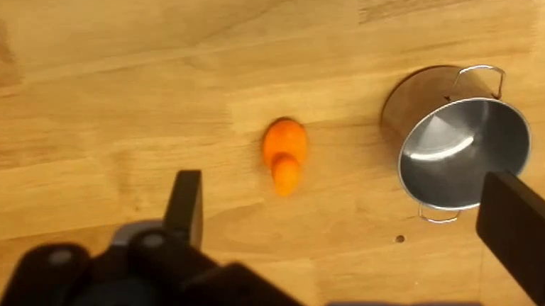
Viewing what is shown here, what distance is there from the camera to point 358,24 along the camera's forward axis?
0.398m

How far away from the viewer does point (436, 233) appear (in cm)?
51.9

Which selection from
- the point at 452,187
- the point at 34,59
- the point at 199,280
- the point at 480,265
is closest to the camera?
the point at 199,280

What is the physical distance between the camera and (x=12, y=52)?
1.291ft

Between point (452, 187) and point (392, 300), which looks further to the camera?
point (392, 300)

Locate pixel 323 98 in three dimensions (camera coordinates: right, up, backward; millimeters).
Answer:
(42, 46, -431)

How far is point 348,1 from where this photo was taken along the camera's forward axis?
38.7 cm

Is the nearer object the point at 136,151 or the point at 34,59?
the point at 34,59

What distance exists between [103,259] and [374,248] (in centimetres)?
43.9

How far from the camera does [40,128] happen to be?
431 mm

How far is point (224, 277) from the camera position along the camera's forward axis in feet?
0.311

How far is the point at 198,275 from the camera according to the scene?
98 millimetres

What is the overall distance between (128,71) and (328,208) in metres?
0.221

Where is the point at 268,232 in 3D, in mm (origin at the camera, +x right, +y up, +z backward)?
(-4, -77, -508)

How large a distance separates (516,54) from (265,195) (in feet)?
0.785

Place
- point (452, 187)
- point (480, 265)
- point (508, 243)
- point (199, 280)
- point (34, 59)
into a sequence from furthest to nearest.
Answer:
point (480, 265), point (452, 187), point (34, 59), point (508, 243), point (199, 280)

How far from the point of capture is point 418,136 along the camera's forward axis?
452 mm

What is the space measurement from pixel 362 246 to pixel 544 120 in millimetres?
199

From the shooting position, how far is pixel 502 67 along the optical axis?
424 millimetres

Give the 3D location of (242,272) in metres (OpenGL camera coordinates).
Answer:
(-0.006, -0.022, -0.097)

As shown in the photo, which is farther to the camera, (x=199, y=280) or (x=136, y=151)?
(x=136, y=151)

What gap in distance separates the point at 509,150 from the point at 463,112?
5.2cm

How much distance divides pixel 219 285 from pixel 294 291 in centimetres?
47.9
